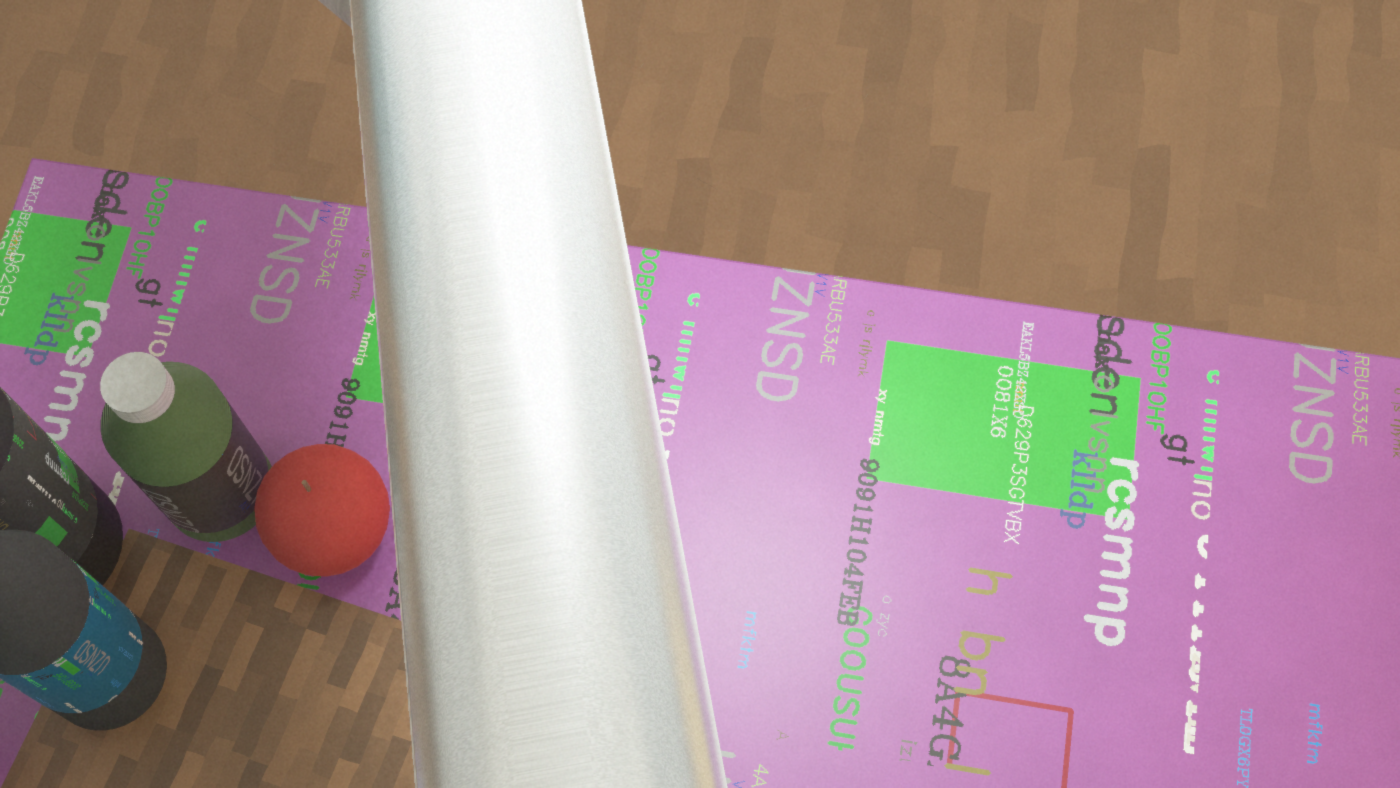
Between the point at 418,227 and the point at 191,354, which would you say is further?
the point at 191,354

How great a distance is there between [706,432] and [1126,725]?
0.26 m

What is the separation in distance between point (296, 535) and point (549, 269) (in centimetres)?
45.0

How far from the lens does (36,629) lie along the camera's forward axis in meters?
0.75

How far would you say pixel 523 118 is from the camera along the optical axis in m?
0.48

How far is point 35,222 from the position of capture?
0.99 meters

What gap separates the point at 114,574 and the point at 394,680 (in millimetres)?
160

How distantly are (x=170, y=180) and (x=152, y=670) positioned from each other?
0.29m

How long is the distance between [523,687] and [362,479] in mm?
506

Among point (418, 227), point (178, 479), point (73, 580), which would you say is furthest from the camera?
point (178, 479)

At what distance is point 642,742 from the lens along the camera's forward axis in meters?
0.38

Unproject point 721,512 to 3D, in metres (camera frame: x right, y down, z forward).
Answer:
(0.011, 0.062, 0.916)

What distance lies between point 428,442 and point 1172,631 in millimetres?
563

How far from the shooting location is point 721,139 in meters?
1.85

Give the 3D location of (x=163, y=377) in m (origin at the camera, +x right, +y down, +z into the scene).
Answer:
(-0.244, -0.008, 0.796)

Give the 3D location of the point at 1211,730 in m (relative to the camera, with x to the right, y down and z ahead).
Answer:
(0.253, 0.167, 0.866)

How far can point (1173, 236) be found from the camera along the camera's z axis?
5.881 ft

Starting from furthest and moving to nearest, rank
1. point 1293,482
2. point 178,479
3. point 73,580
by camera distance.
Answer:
point 1293,482 > point 178,479 > point 73,580

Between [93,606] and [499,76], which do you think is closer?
[499,76]

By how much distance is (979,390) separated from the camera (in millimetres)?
940

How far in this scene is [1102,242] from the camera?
179.2 cm

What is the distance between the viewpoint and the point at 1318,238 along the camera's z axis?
178.8 centimetres

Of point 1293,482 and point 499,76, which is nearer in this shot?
point 499,76
